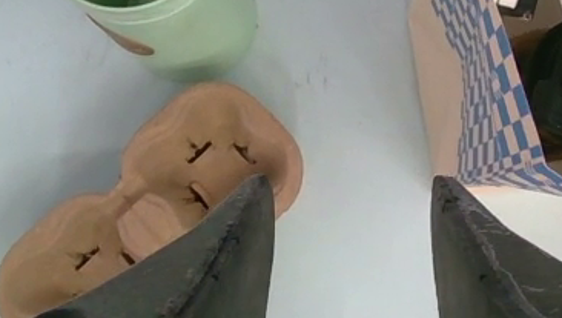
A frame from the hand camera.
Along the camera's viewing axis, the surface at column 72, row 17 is 21.7 inches out.
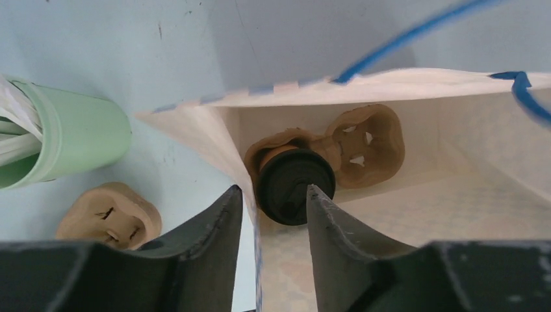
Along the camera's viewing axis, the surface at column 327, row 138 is 14.5 inches out.
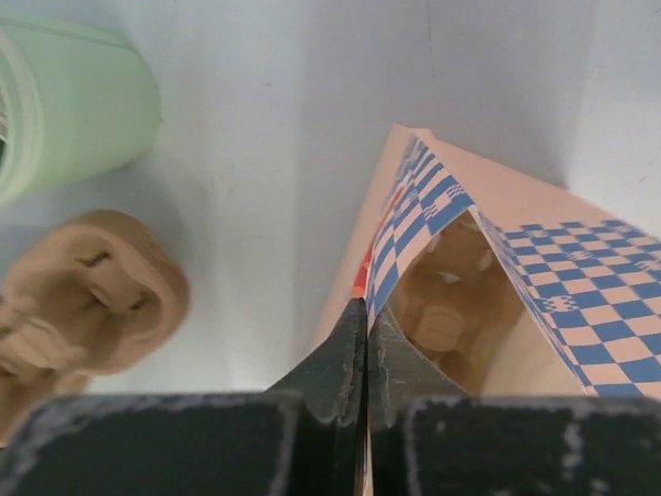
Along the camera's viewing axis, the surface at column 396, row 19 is 13.1 inches out.
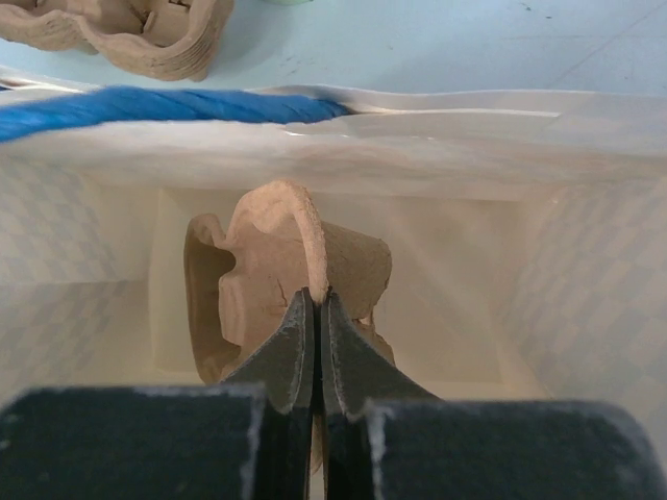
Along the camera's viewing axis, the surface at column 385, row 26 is 15.6 inches out.
